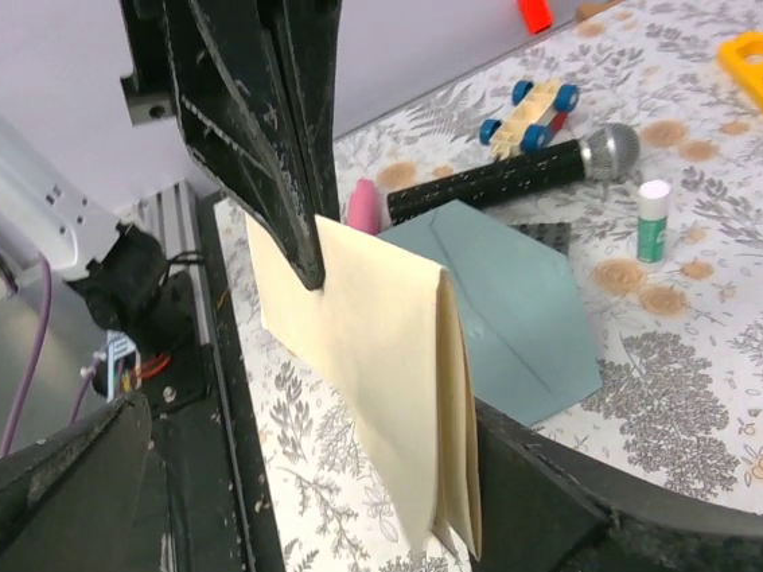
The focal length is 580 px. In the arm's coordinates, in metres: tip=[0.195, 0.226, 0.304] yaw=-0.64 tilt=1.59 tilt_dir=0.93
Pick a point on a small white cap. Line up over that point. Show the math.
Small white cap: pixel (654, 191)
Going straight down, the gripper lands: below the image
Offset right in the image ≈ 0.187 m
Offset up in the image ≈ 0.264 m
Image right, in the arm's axes = (cos(yaw), sin(yaw)) = (cos(-0.64), sin(-0.64)) = (0.802, -0.597)
Image up, in the arm's axes = (-sin(yaw), cos(yaw)) = (0.597, 0.802)
Move = offset right · image right + offset up · image up = 0.187 · (0.802, -0.597) + 0.264 · (0.597, 0.802) = (0.308, 0.100) m
Goal = tip + move = (0.195, 0.226) + (0.308, 0.100) = (0.503, 0.326) m
Distance to move = √(0.308² + 0.100²) = 0.324 m
Already lined up (within 0.02 m)? 0.324 ≥ 0.02, so no
